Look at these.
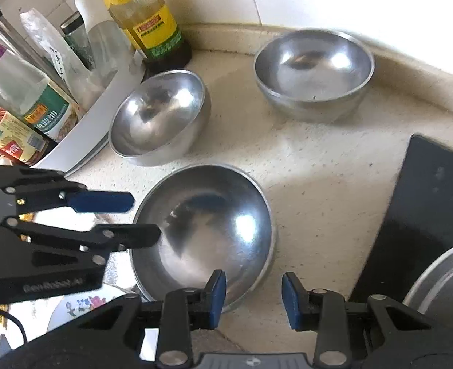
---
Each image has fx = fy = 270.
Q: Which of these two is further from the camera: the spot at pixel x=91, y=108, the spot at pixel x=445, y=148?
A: spot at pixel x=91, y=108
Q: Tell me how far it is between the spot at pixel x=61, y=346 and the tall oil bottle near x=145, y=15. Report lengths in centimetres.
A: 36.4
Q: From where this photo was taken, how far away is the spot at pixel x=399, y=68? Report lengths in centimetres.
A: 23.4
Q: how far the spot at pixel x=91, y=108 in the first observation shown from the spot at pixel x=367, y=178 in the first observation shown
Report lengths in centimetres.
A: 33.1
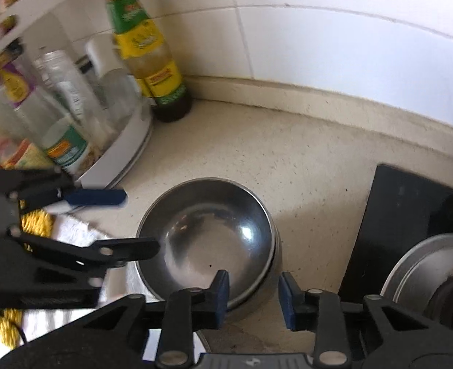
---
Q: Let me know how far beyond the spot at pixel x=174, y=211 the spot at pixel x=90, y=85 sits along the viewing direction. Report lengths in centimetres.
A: 7.0
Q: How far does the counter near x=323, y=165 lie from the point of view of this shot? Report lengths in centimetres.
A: 33.4
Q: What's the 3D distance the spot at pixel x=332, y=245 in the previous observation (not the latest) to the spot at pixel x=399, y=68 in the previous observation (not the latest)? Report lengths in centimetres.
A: 21.0
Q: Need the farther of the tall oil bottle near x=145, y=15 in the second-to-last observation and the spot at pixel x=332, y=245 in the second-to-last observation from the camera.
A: tall oil bottle near x=145, y=15 in the second-to-last observation
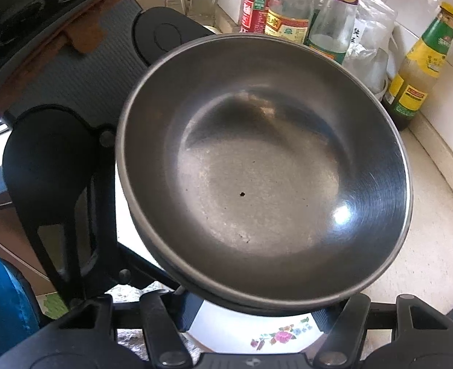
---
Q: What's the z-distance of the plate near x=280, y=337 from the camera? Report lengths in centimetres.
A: 19.8
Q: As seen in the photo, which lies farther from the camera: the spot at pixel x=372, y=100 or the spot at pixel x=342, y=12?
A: spot at pixel x=342, y=12
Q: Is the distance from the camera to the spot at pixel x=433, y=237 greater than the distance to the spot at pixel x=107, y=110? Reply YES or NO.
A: YES.
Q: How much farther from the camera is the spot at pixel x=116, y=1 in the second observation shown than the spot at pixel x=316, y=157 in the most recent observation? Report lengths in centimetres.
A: 18.5
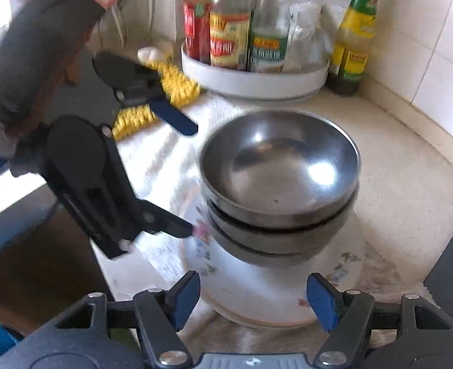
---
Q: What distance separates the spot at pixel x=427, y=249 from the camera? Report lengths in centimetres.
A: 26.1
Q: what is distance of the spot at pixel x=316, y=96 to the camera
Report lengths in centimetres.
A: 47.8
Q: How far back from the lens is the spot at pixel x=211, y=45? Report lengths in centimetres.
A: 40.1
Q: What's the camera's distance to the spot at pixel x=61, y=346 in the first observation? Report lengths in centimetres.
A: 5.0
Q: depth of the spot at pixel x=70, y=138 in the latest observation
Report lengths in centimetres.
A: 14.2
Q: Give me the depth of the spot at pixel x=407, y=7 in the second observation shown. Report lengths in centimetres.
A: 20.3
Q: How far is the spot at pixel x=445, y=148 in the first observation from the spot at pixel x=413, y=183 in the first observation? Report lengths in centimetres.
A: 6.3
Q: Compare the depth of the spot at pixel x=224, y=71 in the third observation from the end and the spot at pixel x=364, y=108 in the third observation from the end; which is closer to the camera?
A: spot at pixel x=364, y=108 in the third observation from the end
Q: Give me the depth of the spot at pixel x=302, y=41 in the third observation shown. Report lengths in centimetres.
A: 34.8
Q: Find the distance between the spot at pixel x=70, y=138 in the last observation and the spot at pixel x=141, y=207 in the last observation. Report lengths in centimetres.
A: 6.4
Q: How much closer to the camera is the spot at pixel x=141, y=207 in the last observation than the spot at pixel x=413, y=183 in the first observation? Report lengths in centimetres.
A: 3.7
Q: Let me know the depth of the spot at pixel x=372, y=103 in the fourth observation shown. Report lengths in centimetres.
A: 48.1
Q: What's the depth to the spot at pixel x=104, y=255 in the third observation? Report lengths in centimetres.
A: 10.6
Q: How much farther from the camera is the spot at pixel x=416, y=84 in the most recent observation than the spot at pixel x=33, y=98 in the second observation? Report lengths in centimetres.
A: 10.9
